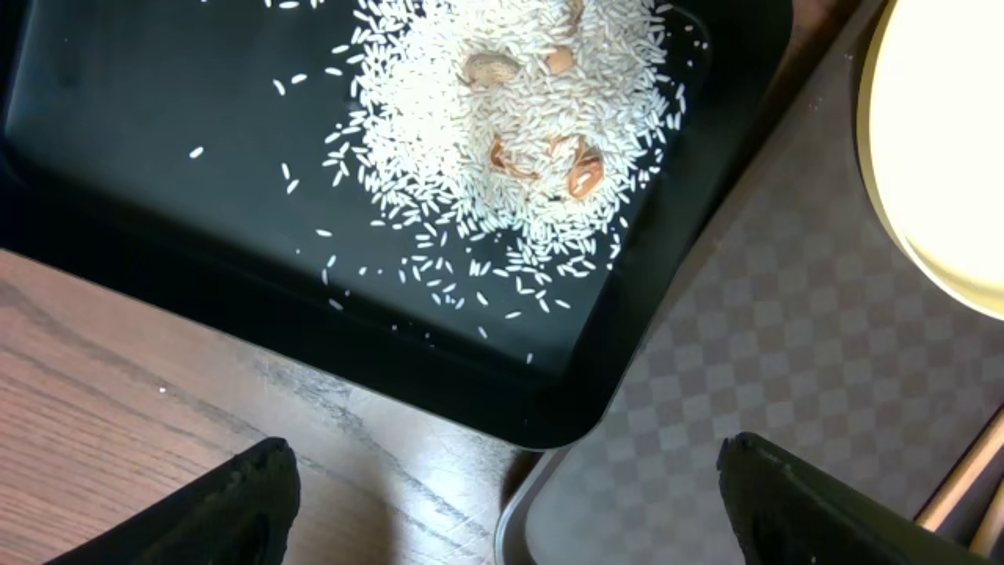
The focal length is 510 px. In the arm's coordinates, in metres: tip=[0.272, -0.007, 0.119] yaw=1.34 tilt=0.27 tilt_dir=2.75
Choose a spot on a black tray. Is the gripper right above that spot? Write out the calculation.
Black tray: at (137, 77)
Where the gripper would land: (490, 308)
Offset right in the picture ≈ -0.138 m
Offset up in the picture ≈ 0.092 m
Picture right, in the arm's axes = (cos(yaw), sin(yaw)) = (cos(1.34), sin(1.34)) = (0.229, 0.973)
Picture up, in the arm's axes = (-sin(yaw), cos(yaw)) = (-0.973, 0.229)
Move = offset right * picture right + offset up * picture up = -0.138 * (0.229, 0.973) + 0.092 * (-0.973, 0.229) = (-0.121, -0.113) m
New position = tip + move = (0.272, -0.007) + (-0.121, -0.113) = (0.151, -0.120) m
Length of the move = sqrt((-0.121)^2 + (-0.113)^2) = 0.166 m
Lined up (within 0.02 m)? 0.166 >= 0.02, so no
